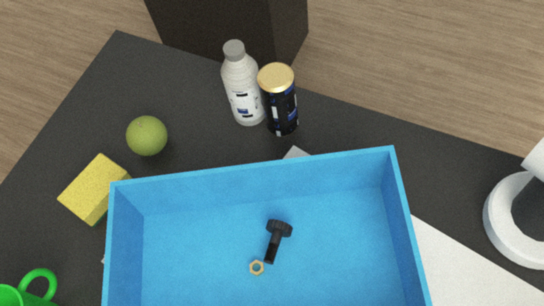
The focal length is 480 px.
### Estimate the distance between the camera and the nut at column 255, row 263.
69.0 centimetres

### So is the mug at column 26, row 297 further from the camera than 100 centimetres, would you say? Answer yes or no.
no

### Camera-to-bolt at column 275, row 238 range?
68.5 centimetres

### What's the depth to the spot at pixel column 524, row 128?
179.6 centimetres

### For this image, determine the depth of the sponge at column 93, row 189.
74.0 centimetres

### Please estimate how far the sponge at column 93, row 189 lies from the mug at column 26, row 297.
18.5 centimetres

### Say the depth of the spot at pixel column 165, row 230.
73.5 centimetres

